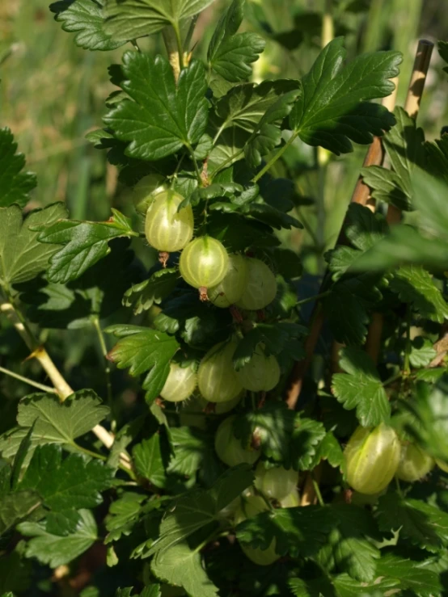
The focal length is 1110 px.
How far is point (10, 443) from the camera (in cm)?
34.9
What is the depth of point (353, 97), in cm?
31.8
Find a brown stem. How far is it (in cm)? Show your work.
Pixel: (392, 209)
Opposite edges: (373, 359), (424, 39)
Span in the image = sqrt((424 - 373)^2 + (359 - 39)^2) = 324 px
Actual span: about 10.8 cm
Depth = focal length * actual span / span in the image = 1110 * 10.8 / 324 = 37.0 cm
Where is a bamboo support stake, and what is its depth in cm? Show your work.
Pixel: (318, 312)
Opposite edges: (289, 406), (395, 79)
Span in the image = sqrt((395 - 289)^2 + (406 - 79)^2) = 344 px
Actual span: about 11.5 cm
Depth = focal length * actual span / span in the image = 1110 * 11.5 / 344 = 37.1 cm
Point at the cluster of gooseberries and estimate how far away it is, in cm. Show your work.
Pixel: (218, 359)
Opposite edges: (160, 178), (276, 557)
Span in the image = sqrt((276 - 160)^2 + (557 - 178)^2) = 396 px
Actual span: about 11.7 cm
Depth = focal length * actual span / span in the image = 1110 * 11.7 / 396 = 32.8 cm
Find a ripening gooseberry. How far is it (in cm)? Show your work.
Pixel: (251, 512)
Opposite edges: (247, 498), (264, 565)
Span in the image = sqrt((264 - 247)^2 + (565 - 498)^2) = 69 px
Actual span: about 2.2 cm
Depth = focal length * actual span / span in the image = 1110 * 2.2 / 69 = 35.4 cm
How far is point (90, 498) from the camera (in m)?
0.335
